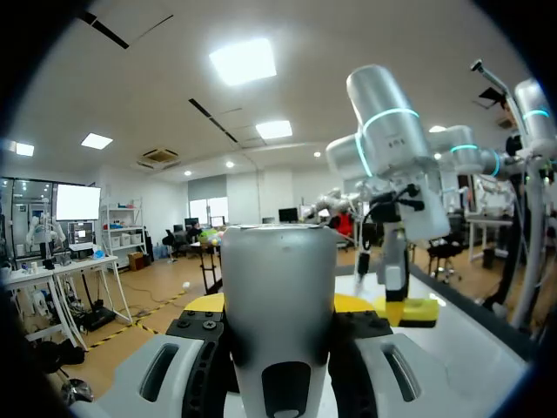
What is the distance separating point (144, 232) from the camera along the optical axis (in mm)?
3773

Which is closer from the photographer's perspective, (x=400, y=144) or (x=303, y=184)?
(x=400, y=144)

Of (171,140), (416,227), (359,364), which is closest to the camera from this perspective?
(359,364)

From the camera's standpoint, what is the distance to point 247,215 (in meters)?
5.211

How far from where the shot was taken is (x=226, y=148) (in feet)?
12.587

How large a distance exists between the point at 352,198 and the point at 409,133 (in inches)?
58.39

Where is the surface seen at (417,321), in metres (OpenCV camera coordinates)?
(0.188, 0.149, 0.174)

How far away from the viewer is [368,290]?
515 millimetres

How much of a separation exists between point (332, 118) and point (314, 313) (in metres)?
3.435

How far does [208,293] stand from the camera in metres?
2.136

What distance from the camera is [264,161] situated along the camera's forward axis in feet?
15.579

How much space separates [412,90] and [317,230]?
2954mm

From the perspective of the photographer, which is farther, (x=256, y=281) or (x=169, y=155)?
(x=169, y=155)

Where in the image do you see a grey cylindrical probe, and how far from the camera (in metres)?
[278,300], 0.064 metres

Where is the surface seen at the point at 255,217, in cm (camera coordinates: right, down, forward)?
(-77.1, 5.7, 517.8)

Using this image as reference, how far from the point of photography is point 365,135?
242 mm

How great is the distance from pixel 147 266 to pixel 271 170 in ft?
13.813

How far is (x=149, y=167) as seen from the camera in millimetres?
3815
